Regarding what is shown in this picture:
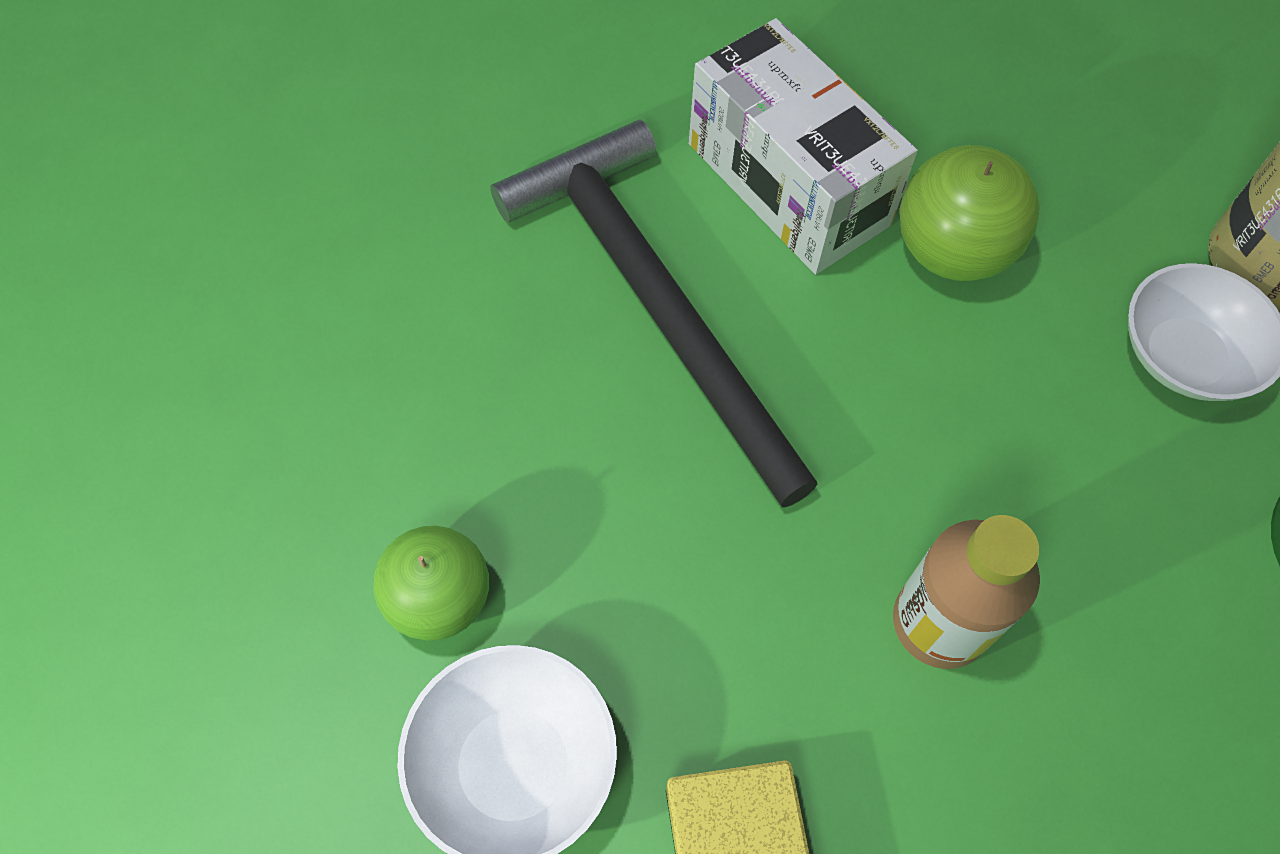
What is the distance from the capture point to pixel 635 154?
754 millimetres

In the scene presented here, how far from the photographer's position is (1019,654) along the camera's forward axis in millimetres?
628

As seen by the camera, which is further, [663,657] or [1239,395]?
[1239,395]

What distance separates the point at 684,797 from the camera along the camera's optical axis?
0.57 metres

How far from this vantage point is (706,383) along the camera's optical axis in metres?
0.68

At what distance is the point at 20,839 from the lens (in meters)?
0.58

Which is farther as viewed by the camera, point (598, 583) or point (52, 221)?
point (52, 221)

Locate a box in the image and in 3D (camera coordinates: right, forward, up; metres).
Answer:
[798,144], at (0.095, 0.686, 0.169)

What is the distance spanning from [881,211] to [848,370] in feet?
0.35

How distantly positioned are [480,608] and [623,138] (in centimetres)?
32.8

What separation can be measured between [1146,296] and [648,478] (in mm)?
330

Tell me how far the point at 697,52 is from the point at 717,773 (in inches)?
19.96

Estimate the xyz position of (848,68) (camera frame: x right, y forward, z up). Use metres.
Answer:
(0.149, 0.816, 0.256)

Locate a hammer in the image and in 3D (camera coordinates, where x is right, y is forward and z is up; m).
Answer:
(658, 291), at (0.011, 0.700, 0.083)

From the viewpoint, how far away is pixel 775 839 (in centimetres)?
55.8

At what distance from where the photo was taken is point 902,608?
61.4cm

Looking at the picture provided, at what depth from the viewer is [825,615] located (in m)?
0.64

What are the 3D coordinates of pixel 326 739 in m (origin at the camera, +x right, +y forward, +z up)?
(-0.165, 0.602, -0.164)

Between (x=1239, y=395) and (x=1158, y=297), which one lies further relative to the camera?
(x=1158, y=297)
